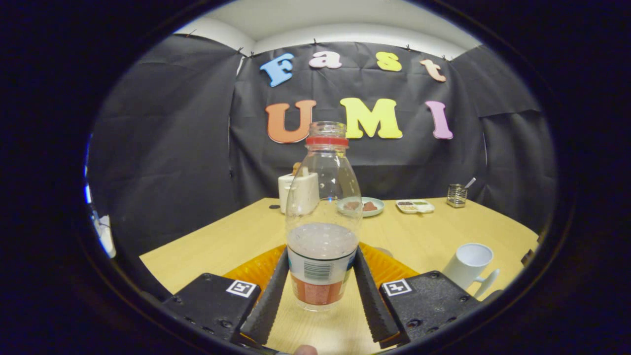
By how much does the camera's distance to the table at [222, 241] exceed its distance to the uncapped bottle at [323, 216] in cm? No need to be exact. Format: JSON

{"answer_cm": 23}

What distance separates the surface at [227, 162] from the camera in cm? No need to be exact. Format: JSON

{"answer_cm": 87}

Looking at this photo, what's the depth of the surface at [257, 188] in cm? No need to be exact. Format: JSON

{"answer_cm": 93}

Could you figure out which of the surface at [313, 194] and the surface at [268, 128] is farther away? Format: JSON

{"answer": "surface at [268, 128]"}

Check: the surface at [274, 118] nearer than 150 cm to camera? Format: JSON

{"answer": true}

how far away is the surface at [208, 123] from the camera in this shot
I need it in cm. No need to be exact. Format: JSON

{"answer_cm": 71}

